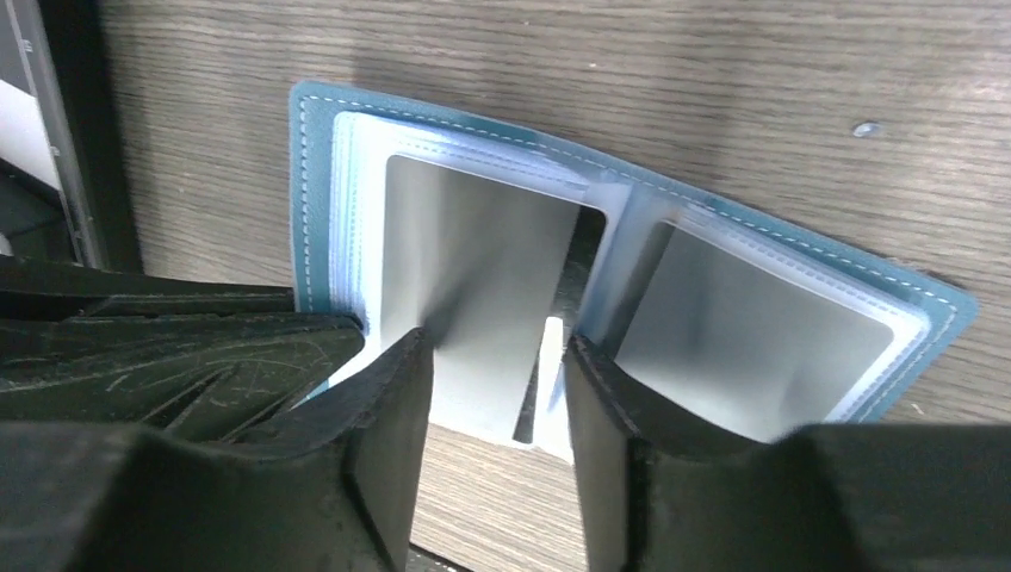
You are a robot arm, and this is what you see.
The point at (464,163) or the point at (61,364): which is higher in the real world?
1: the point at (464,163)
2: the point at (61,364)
2
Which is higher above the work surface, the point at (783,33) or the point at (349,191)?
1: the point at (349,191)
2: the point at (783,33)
1
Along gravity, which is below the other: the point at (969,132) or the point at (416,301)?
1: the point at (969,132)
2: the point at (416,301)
1
